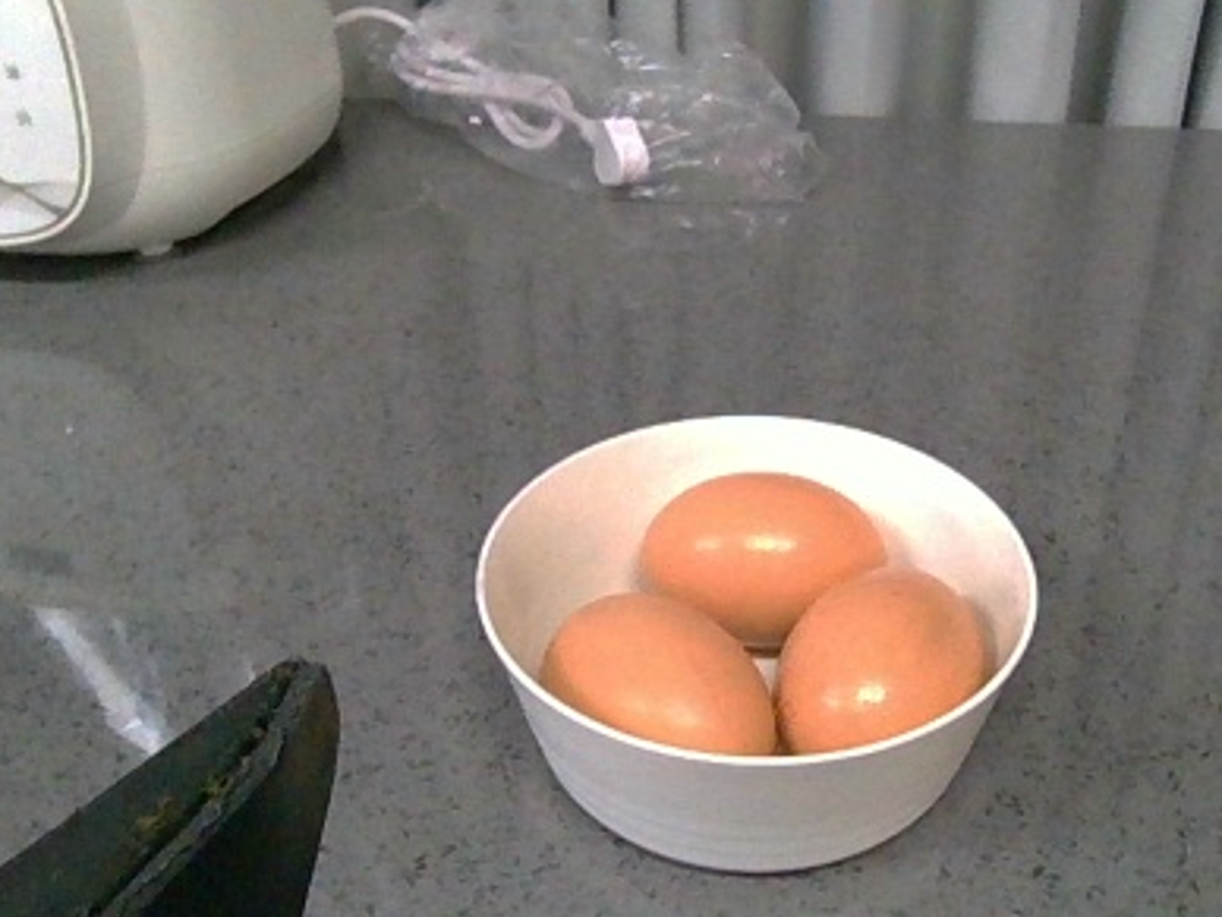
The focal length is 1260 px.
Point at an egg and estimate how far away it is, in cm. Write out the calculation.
Position in the image: (886, 650)
Edge pixels: (776, 690), (982, 621)
Size in the image = √((982 − 776)² + (690 − 621)²) = 217 px
Actual size ≈ 4.6 cm
Depth = focal length × actual size ÷ size in the image = 1260 × 4.6 ÷ 217 = 26.7 cm
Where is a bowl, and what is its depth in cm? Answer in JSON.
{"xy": [760, 814], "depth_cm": 23.6}
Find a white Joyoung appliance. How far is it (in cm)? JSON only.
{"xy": [23, 1], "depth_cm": 42.8}
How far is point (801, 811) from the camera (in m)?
0.236
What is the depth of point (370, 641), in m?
0.318
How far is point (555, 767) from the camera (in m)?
0.262
